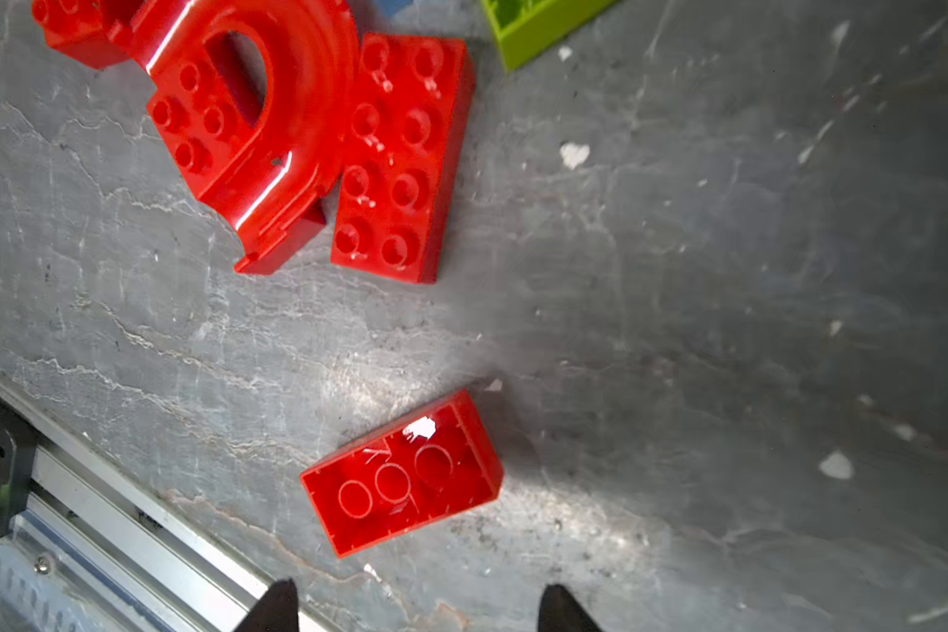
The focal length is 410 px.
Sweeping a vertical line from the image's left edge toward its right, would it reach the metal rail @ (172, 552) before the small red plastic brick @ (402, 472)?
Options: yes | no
yes
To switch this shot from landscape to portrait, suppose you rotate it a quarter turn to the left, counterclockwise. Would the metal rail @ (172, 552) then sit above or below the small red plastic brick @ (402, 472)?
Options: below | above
below
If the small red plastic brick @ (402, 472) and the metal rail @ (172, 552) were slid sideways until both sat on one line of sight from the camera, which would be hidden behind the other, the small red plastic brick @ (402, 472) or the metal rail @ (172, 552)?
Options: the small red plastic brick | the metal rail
the metal rail
